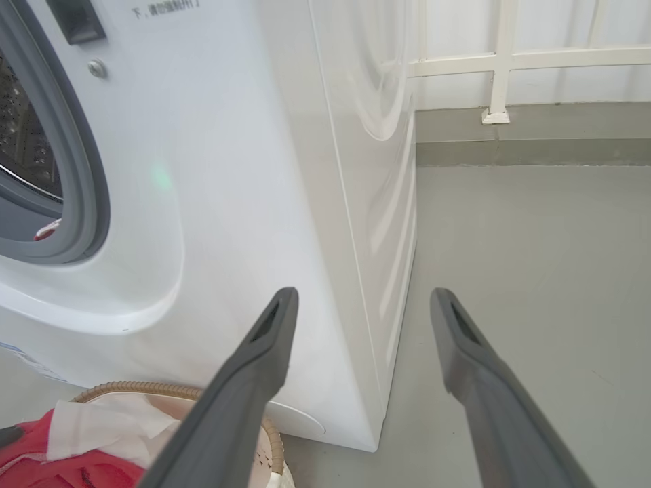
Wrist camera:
Q: Distance between the point at (287,112) and the white railing near (496,68) please
Reply in plain English.
A: The segment joining the point at (287,112) and the white railing near (496,68) has a length of 1.050 m.
Q: I need to know which is nearer the camera, the point at (24,400) or the white railing near (496,68). Reply in plain English.
A: Looking at the point at (24,400) and the white railing near (496,68), what sits nearer the lens is the point at (24,400).
Q: Let me check the distance from the point at (130,293) to the point at (24,400). Reply in plain English.
A: A straight line from the point at (130,293) to the point at (24,400) would be 0.521 m long.
Q: Tell me how far into the scene the point at (287,112) sits, measured from the camera. Reply in plain English.
A: As far as I can tell, the point at (287,112) is 0.143 m from the camera.
